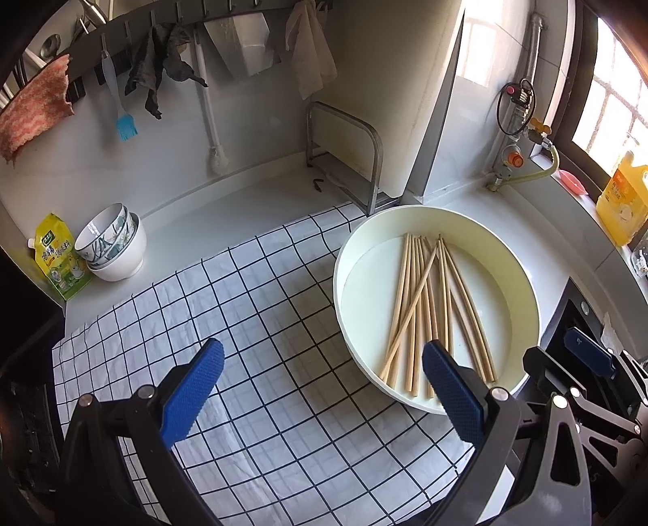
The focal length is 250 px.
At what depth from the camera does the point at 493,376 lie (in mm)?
240

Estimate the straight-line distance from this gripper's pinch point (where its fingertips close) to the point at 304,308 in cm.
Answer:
20.5

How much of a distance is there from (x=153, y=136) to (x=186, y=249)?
0.720 ft

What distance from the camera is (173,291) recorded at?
0.33m

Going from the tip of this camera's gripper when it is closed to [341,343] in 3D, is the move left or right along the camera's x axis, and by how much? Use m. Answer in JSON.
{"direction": "right", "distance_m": 0.024}

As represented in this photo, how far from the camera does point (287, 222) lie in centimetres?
43.3

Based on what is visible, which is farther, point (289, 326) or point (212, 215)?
point (212, 215)

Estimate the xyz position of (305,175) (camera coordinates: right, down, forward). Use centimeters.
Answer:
(-3.8, -21.1, 51.5)

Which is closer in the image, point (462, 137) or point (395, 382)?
point (395, 382)

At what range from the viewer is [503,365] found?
25.1 centimetres

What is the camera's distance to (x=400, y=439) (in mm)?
230

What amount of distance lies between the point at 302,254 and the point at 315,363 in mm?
169

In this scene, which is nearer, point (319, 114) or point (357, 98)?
point (357, 98)

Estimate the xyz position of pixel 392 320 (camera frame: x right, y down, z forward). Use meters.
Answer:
(0.086, 0.061, 0.296)

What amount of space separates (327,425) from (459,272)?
279 millimetres

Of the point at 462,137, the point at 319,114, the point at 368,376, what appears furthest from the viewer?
the point at 319,114

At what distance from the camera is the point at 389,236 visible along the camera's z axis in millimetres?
367

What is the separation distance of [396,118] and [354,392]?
36.2cm

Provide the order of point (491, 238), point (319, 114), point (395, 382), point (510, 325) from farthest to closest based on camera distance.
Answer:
point (319, 114) → point (491, 238) → point (510, 325) → point (395, 382)

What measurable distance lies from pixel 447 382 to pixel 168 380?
10.6cm

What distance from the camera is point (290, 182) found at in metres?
0.50

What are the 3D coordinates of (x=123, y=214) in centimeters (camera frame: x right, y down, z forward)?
(-32.3, -9.2, 29.6)

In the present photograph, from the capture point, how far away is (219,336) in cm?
30.7

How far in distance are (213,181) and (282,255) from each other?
23.7cm

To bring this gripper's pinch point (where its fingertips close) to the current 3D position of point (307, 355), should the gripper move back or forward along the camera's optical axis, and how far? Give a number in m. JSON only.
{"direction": "forward", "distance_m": 0.167}

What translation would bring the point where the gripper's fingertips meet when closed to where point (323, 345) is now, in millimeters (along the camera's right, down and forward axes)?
(0, 59, 174)

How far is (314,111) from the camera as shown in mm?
413
